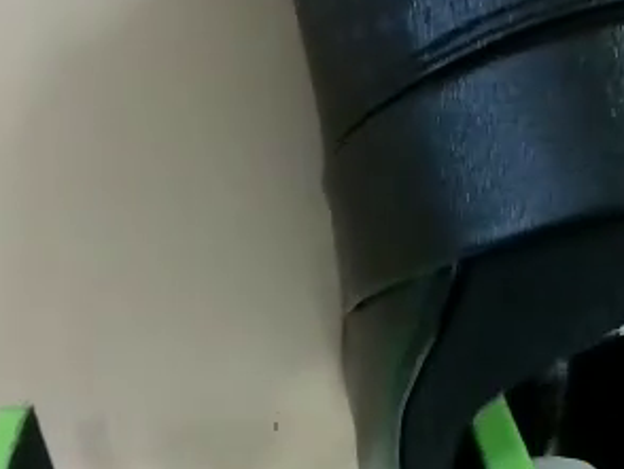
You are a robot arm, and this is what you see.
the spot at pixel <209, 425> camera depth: 21 cm.
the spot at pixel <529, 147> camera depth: 10 cm.
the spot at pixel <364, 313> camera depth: 12 cm.
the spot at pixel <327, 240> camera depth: 19 cm.
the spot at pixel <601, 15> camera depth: 10 cm.
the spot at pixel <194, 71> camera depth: 16 cm.
